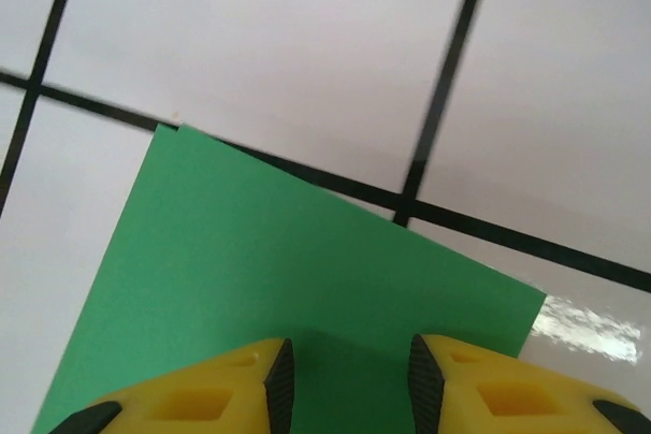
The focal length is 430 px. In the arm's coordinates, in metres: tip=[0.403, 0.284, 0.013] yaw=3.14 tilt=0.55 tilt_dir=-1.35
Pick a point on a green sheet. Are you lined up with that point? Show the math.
Green sheet: at (230, 255)
Where the gripper would land: (354, 357)
Error right in the picture ≈ -0.028 m
Error up in the picture ≈ 0.023 m
Picture right, in the arm's axes = (cos(yaw), sin(yaw)) = (cos(3.14), sin(3.14)) = (-1.000, 0.002)
Picture up, in the arm's axes = (-sin(yaw), cos(yaw)) = (-0.002, -1.000)
Move = error right · picture right + error up · picture up = -0.028 · (-1.000, 0.002) + 0.023 · (-0.002, -1.000) = (0.028, -0.023) m
New position = tip + move = (0.403, 0.284) + (0.028, -0.023) = (0.431, 0.261) m
Distance to move = √(0.028² + (-0.023)²) = 0.036 m
Lined up (within 0.02 m)? 0.036 ≥ 0.02, so no
